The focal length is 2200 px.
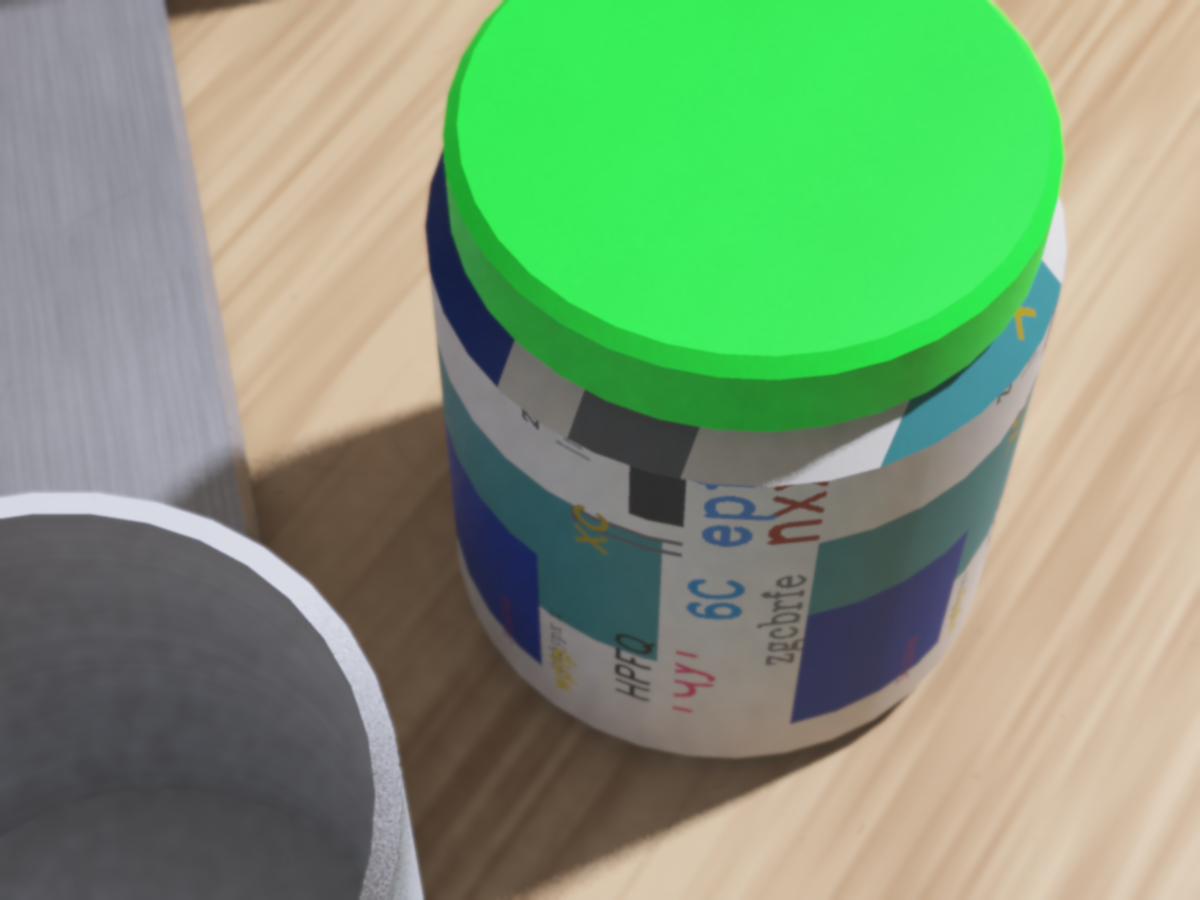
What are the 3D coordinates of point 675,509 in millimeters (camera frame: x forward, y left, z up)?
(279, -10, -8)

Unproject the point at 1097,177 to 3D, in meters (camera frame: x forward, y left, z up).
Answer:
(0.408, -0.092, 0.051)

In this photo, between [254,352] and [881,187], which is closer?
[881,187]

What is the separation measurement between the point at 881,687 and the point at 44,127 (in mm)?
184

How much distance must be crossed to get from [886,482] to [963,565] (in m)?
0.047

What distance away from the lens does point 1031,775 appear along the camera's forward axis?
34.1 centimetres

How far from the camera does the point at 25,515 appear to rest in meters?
0.269

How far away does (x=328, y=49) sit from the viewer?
0.426m

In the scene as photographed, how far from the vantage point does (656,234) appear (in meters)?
0.268

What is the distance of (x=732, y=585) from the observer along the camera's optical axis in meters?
0.292

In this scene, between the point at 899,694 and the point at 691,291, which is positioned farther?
the point at 899,694

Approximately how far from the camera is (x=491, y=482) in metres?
0.303

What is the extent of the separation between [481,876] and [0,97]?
173 millimetres

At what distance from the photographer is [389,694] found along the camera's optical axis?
1.144 ft

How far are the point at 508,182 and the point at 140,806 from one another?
0.121 m

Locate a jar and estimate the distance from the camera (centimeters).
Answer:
(738, 347), 25.9 centimeters

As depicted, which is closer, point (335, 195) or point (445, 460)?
point (445, 460)

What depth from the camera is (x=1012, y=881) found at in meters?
0.331
